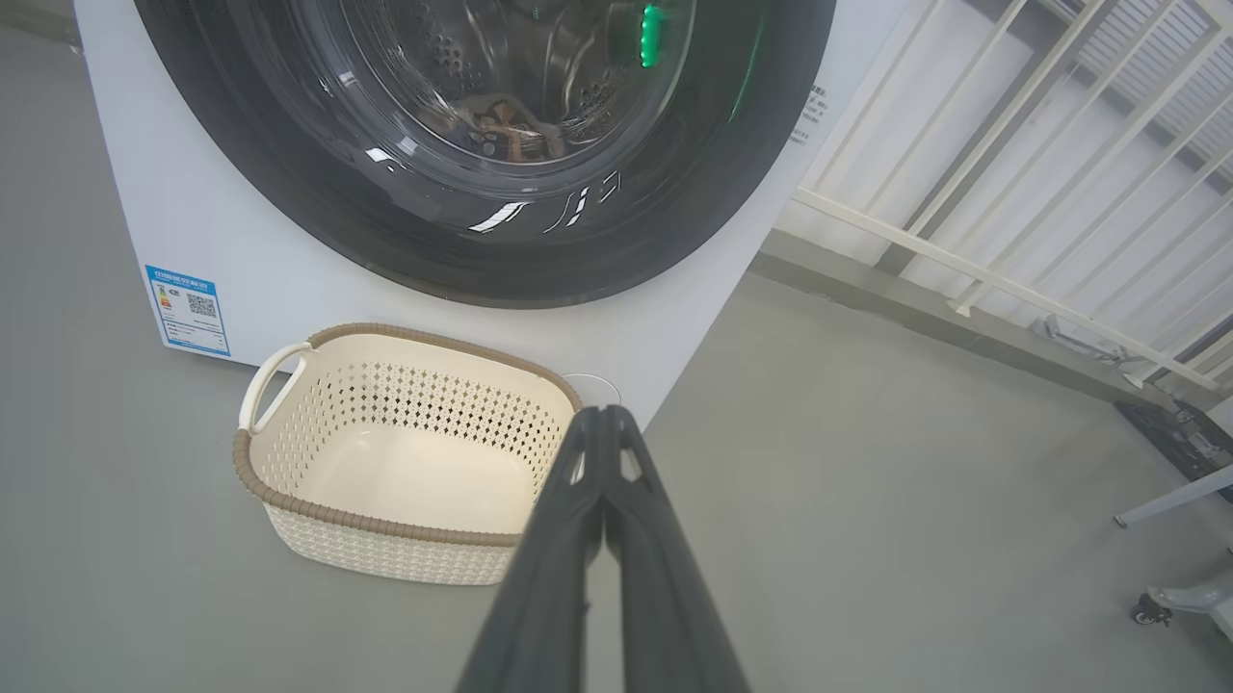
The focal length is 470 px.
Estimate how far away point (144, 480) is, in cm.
41.0
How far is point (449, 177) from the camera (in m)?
0.416
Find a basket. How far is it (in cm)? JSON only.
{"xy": [396, 453], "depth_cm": 52.7}
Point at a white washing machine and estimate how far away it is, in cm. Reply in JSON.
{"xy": [485, 171], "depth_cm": 42.5}
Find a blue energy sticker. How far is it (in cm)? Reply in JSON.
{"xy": [186, 296], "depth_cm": 44.8}
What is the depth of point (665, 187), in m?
0.380
